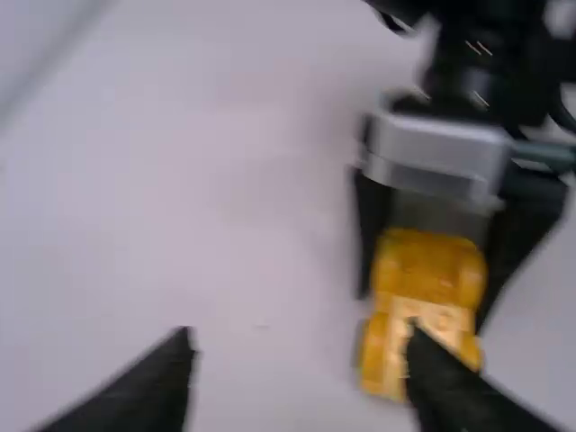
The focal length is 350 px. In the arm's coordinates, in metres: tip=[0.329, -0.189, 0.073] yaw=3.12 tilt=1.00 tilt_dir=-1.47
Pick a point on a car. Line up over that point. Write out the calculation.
Car: pixel (423, 315)
Going straight down, the gripper lands at: (336, 385)
Gap right in the image ≈ 0.046 m
Gap up in the image ≈ 0.026 m
Image right, in the arm's axes = (cos(yaw), sin(yaw)) = (cos(3.12), sin(3.12)) = (-1.000, 0.022)
Image up, in the arm's axes = (-sin(yaw), cos(yaw)) = (-0.022, -1.000)
Move = gap right * image right + gap up * image up = 0.046 * (-1.000, 0.022) + 0.026 * (-0.022, -1.000) = (-0.047, -0.025) m
New position = tip + move = (0.329, -0.189) + (-0.047, -0.025) = (0.282, -0.214) m
Distance to move = sqrt((-0.047)^2 + (-0.025)^2) = 0.053 m
Already lined up (within 0.02 m)? 0.053 >= 0.02, so no
